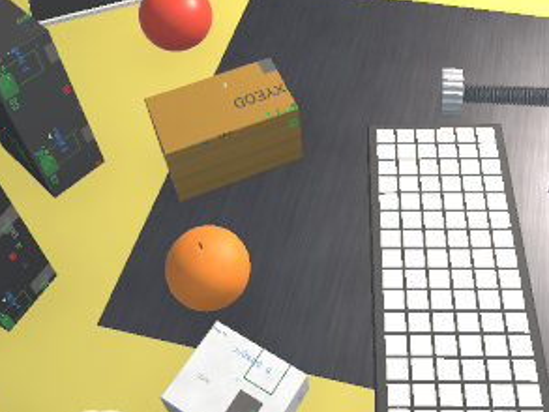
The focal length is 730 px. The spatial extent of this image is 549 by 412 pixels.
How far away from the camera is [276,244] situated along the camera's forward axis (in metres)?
0.661

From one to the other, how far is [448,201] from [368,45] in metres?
0.229

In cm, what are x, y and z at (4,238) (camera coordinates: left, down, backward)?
(20.7, 2.4, -58.5)

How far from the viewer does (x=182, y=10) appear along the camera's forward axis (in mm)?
758

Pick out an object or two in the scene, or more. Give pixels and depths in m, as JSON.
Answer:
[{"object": "box", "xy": [225, 128], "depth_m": 0.647}]

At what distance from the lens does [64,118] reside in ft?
2.169

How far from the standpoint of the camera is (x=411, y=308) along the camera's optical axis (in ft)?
1.957

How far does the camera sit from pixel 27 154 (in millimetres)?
672

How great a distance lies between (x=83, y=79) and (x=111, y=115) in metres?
0.067

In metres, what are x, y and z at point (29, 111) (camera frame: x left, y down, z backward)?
(0.207, -0.081, -0.627)

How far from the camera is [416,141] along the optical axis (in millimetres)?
693

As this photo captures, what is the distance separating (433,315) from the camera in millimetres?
591

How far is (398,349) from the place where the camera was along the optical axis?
22.79 inches
